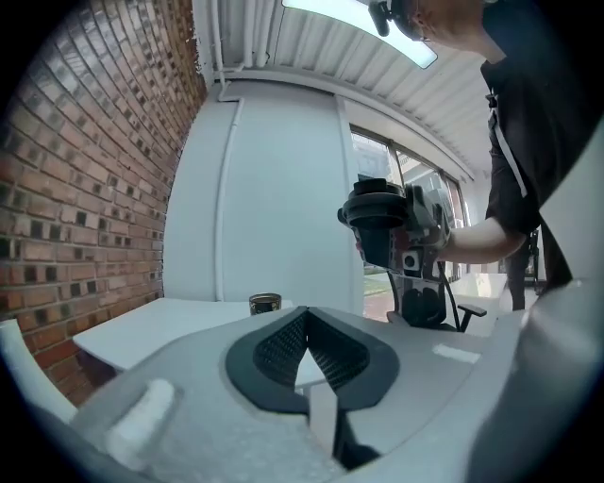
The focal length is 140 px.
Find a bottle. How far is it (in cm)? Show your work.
Position in the image: (265, 303)
Edges: (249, 306), (282, 298)
Size in the image = √((282 − 249)² + (306 − 298)²) = 34 px
Physical size ≈ 8.0 cm
Depth = focal length × physical size / size in the image = 140 × 8.0 / 34 = 32.9 cm
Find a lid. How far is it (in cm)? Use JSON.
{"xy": [377, 204], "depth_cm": 14.4}
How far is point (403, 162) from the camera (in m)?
1.781
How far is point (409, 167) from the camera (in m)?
1.814
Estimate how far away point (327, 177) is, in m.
1.012
